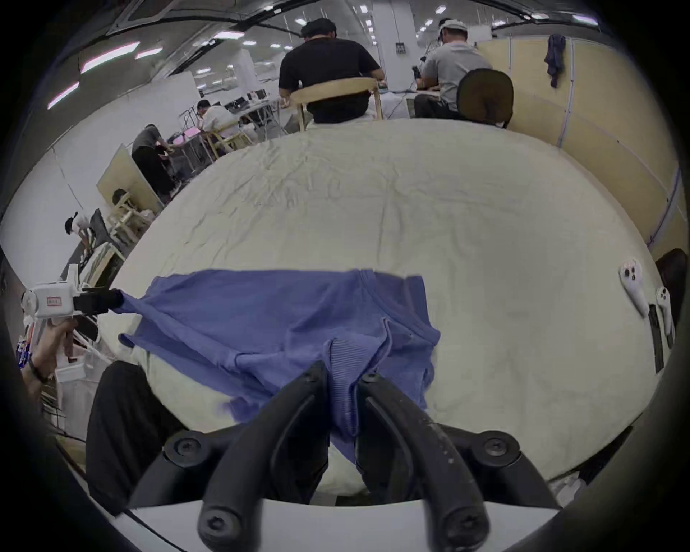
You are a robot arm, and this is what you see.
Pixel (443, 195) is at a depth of 32.7 cm.
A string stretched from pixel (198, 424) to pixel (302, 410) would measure 23.8 cm.
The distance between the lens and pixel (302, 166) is 51.5 cm.
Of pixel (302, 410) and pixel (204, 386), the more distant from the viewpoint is pixel (204, 386).
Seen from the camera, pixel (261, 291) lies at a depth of 25.8 cm.
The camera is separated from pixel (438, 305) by 21.3 cm.
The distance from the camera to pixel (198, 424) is 16.6 cm.
